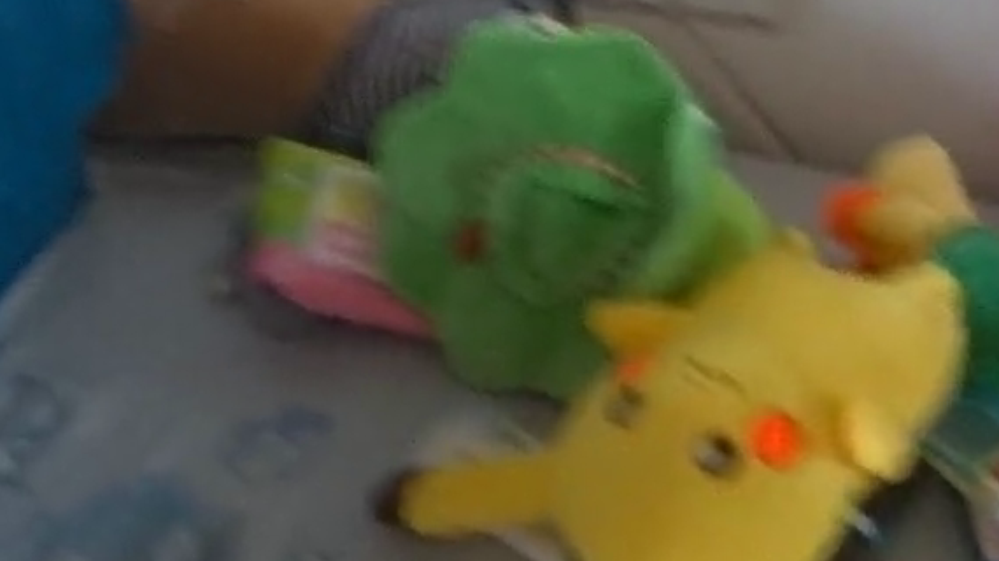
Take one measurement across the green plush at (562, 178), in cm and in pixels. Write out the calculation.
Physical size ≈ 20.7 cm
Endpoints: (409, 302), (681, 84)
Size in the image = √((681 − 409)² + (302 − 84)²) = 349 px
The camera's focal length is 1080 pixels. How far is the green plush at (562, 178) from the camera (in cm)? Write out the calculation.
Distance = focal length × physical size / size in the image = 1080 × 20.7 / 349 = 64.1 cm
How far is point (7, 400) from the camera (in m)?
0.64
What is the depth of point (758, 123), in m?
0.86
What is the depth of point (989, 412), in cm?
58.9
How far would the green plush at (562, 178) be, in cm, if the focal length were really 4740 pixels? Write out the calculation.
Distance = focal length × physical size / size in the image = 4740 × 20.7 / 349 = 281.1 cm
